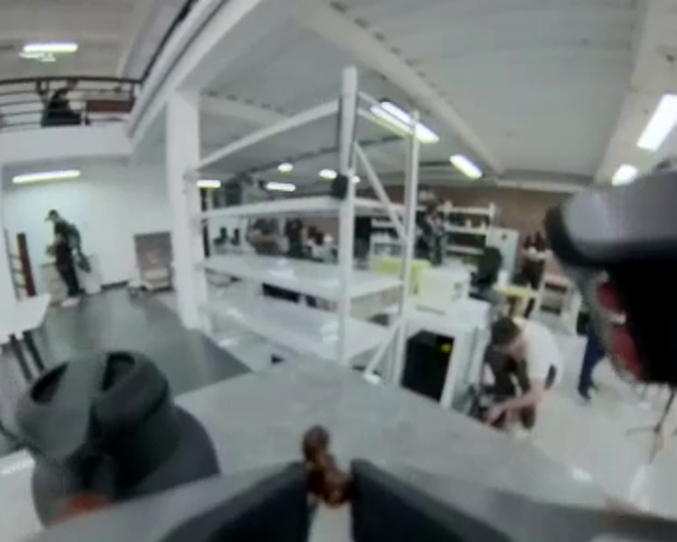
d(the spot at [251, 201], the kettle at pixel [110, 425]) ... 2.08 m
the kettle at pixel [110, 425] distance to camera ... 0.10 m
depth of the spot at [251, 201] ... 2.02 m
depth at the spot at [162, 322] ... 2.83 m
